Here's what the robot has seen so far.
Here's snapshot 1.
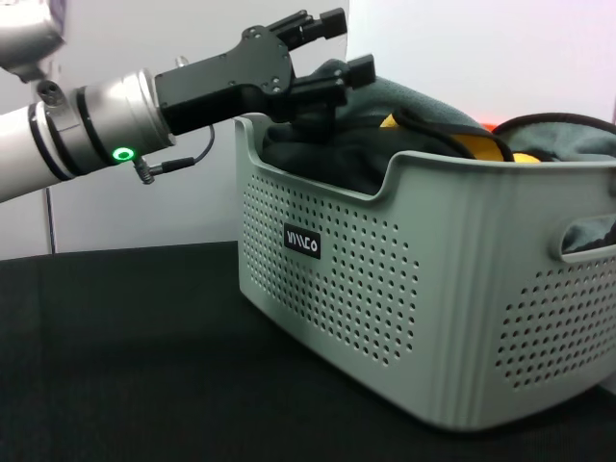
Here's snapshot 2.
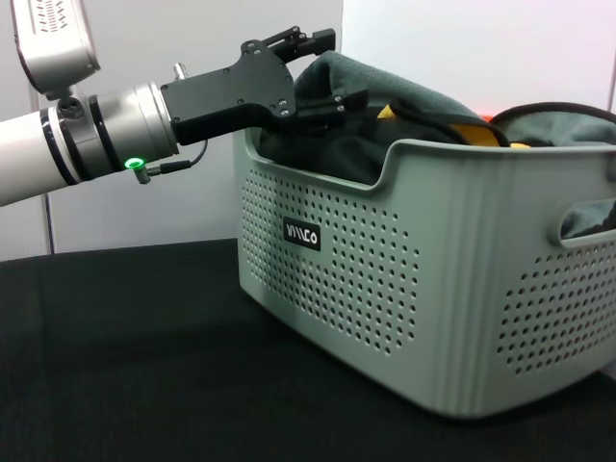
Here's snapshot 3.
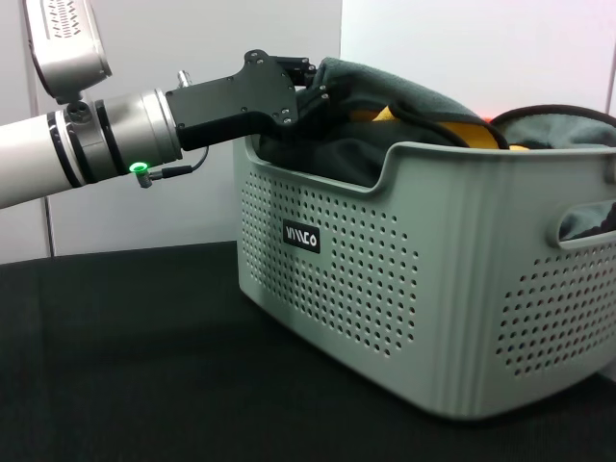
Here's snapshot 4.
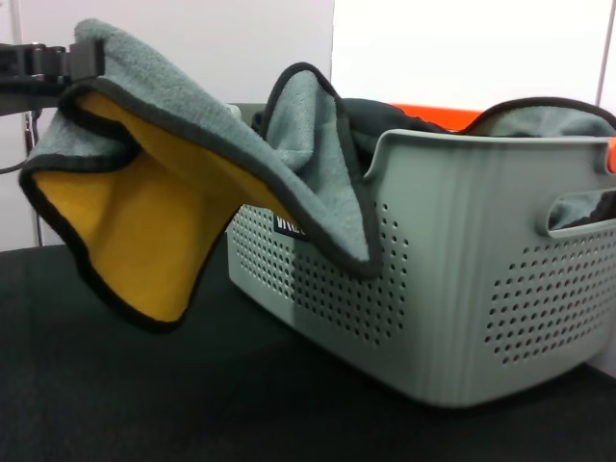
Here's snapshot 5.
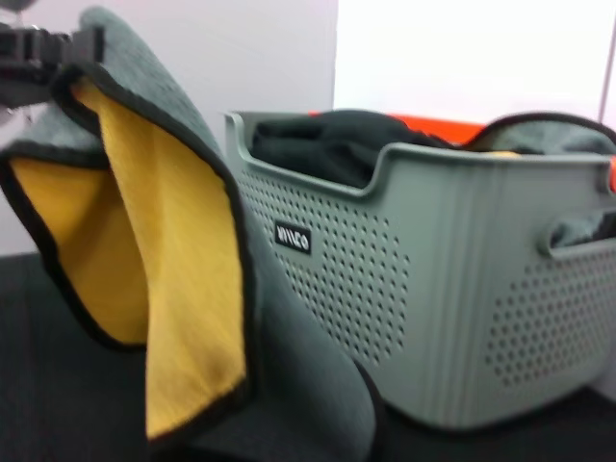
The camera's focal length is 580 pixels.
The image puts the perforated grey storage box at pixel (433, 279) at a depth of 386 mm.
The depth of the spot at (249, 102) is 797 mm.
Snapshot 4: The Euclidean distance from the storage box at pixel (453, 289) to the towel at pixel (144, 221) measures 202 mm.
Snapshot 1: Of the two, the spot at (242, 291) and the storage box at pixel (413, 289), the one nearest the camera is the storage box at pixel (413, 289).
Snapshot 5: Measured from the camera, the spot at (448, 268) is 379 mm away.
